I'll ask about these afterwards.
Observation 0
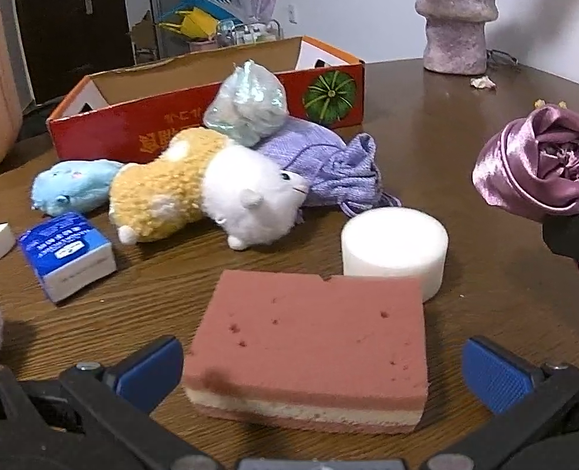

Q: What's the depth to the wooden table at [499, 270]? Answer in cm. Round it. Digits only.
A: 25
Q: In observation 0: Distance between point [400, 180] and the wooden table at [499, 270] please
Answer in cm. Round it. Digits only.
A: 13
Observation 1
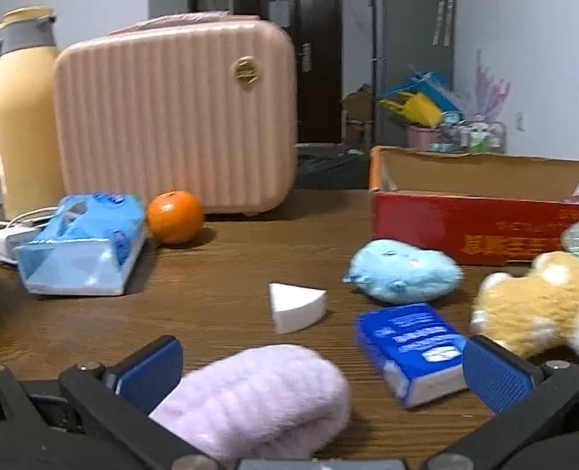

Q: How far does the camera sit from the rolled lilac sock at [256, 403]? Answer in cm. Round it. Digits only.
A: 18
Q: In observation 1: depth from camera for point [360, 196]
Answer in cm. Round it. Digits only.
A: 61
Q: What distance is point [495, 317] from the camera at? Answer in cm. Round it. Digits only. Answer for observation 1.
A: 25
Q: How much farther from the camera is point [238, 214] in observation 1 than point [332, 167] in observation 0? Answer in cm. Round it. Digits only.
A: 25
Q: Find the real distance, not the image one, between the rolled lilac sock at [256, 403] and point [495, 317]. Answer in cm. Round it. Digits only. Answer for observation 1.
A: 16
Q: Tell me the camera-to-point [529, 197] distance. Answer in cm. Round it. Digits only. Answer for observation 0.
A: 16
